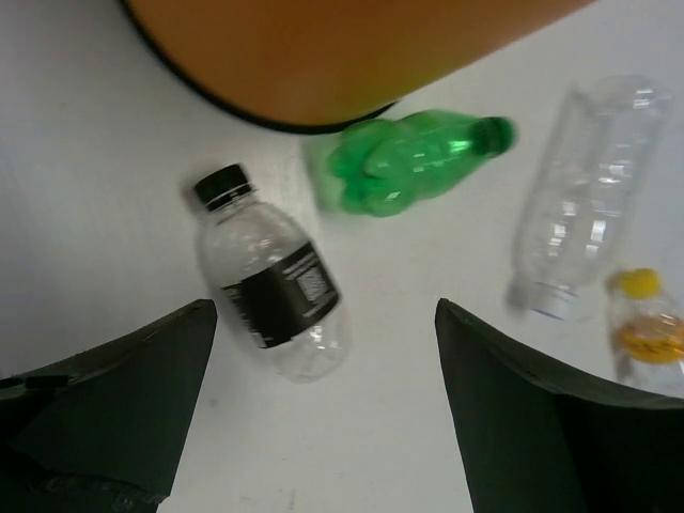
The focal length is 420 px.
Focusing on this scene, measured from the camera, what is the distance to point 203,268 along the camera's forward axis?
269 mm

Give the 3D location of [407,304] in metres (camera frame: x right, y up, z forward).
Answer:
(0.052, -0.033, 0.334)

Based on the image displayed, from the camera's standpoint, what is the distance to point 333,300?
9.79 inches

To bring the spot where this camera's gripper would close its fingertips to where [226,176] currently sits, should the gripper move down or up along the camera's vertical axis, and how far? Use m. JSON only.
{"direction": "up", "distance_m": 0.064}

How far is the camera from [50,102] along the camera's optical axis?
227 millimetres

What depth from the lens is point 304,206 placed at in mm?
292

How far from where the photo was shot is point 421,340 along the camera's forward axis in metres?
0.343

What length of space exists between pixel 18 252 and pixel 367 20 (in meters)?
0.220

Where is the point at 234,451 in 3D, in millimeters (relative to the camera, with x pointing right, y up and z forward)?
(-75, -132, 291)

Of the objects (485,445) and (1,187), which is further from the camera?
(1,187)

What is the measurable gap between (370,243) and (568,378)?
238mm

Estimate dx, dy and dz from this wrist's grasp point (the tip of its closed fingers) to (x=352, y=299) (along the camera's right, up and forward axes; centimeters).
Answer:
(1.4, -1.1, 16.4)

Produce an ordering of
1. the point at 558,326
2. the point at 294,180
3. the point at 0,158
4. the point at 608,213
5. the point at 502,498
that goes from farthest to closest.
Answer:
the point at 558,326, the point at 608,213, the point at 294,180, the point at 0,158, the point at 502,498

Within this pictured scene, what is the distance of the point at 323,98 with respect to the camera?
22.3 cm

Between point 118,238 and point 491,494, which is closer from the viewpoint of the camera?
point 491,494

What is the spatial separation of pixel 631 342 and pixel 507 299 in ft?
0.549

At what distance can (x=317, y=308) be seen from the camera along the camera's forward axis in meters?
0.239

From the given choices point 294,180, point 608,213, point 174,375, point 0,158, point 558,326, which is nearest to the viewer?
point 174,375

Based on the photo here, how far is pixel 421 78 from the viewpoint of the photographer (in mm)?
199

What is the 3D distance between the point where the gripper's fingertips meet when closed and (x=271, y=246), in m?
0.093

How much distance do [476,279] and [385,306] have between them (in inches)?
3.53

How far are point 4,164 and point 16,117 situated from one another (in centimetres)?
2.6

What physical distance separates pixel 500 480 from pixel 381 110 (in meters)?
0.263

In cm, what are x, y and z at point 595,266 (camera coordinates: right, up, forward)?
(21.6, -0.3, 35.4)

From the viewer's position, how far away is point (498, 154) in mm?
324

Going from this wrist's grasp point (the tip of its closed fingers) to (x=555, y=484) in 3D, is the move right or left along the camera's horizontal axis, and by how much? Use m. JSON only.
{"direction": "right", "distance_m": 0.042}
